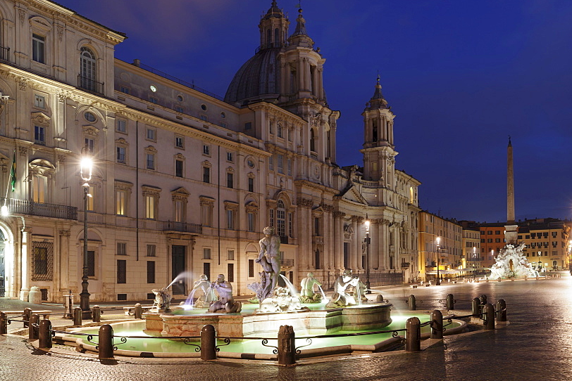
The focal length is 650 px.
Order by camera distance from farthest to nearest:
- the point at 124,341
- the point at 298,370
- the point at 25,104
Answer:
the point at 25,104 → the point at 124,341 → the point at 298,370

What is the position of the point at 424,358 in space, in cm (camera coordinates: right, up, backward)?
(306, -373, -1432)

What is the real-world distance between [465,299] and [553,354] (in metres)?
26.3

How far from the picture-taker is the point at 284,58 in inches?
2867

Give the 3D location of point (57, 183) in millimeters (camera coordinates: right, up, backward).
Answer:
(-13644, 448, -39245)

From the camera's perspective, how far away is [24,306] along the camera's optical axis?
32561 mm

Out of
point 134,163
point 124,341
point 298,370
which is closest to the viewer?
point 298,370

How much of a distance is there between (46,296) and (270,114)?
98.2 feet

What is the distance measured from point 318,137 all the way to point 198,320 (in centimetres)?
5380

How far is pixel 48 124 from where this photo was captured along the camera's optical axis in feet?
129

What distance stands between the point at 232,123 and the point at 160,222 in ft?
53.2

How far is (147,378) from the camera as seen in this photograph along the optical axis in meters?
12.7

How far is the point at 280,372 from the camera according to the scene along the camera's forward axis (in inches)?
519

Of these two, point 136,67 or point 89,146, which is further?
point 136,67

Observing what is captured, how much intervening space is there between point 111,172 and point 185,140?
884 cm

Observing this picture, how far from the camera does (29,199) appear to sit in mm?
37286

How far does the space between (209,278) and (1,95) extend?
71.8 ft

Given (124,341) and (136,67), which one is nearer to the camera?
(124,341)

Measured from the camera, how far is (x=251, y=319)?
1950 cm

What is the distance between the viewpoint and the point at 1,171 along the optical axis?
1429 inches

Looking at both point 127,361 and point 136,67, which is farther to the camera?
point 136,67

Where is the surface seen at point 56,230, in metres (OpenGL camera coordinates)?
(-13.41, -2.37, -38.50)

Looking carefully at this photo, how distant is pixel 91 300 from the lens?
41343mm
